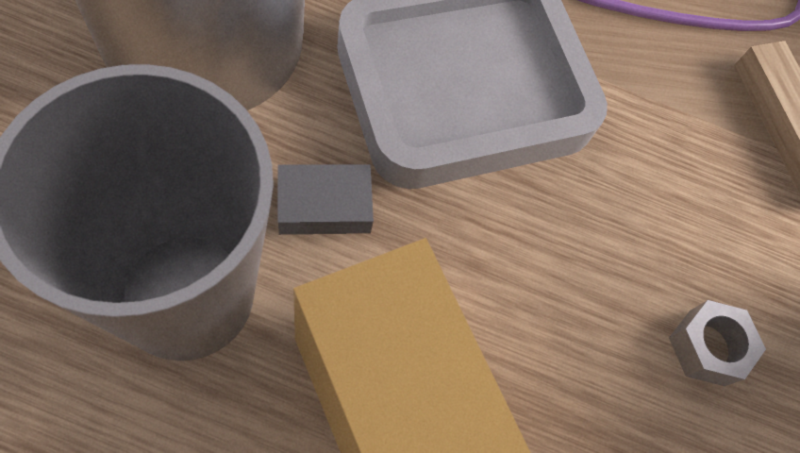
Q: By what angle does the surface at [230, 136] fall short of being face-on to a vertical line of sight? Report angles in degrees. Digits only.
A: 83
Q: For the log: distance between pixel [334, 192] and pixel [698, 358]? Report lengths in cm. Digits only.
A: 14
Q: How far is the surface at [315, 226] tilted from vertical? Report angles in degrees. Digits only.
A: 1
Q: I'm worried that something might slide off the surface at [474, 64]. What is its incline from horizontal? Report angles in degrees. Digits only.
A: 0
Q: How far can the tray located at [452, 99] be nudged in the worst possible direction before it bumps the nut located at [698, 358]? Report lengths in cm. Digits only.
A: 8
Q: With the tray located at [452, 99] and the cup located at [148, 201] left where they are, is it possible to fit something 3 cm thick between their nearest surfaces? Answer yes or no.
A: yes
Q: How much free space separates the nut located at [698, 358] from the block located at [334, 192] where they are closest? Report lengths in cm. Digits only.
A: 12
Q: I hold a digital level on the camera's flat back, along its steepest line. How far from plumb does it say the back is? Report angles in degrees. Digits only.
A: 66
